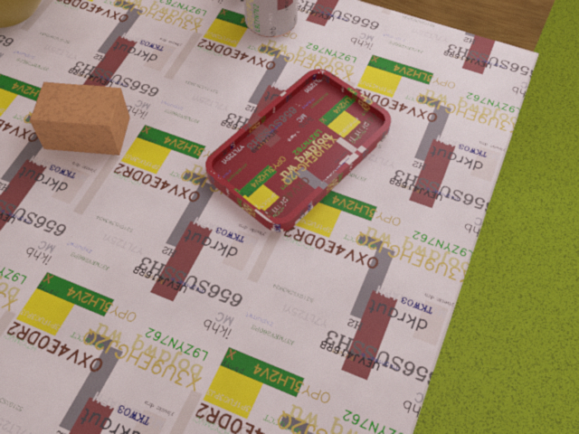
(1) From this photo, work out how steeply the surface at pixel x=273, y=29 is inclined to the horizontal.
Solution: About 90°.
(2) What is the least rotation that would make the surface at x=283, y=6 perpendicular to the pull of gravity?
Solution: About 90°.
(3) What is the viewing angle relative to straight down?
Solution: About 30°.
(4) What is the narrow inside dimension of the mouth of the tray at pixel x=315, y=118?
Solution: About 8.6 centimeters.
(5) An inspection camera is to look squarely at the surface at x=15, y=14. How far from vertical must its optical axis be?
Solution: About 59°.
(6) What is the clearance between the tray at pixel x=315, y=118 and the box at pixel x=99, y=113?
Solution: About 8.1 centimeters.
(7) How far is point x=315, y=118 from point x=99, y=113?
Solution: About 19.0 centimeters.
